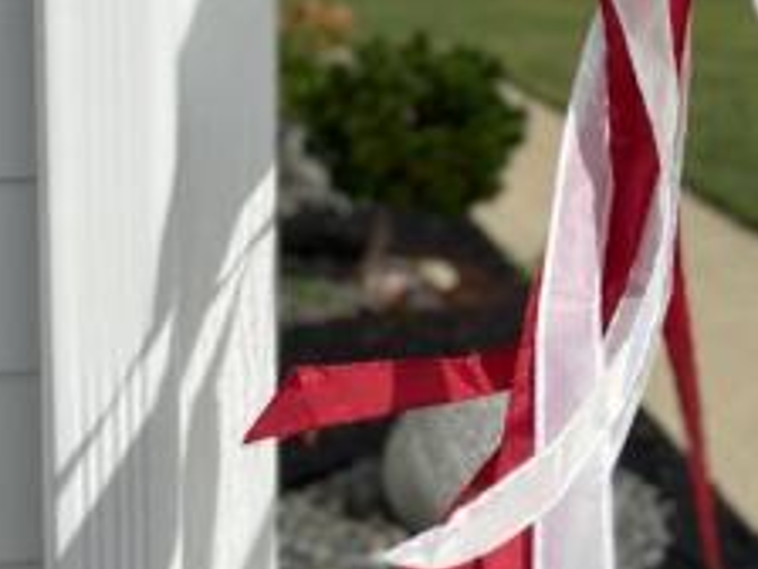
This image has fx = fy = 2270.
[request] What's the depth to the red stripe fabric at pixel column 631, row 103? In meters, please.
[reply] It's about 1.5 m away.
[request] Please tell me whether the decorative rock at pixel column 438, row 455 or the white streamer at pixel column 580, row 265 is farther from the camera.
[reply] It would be the decorative rock.
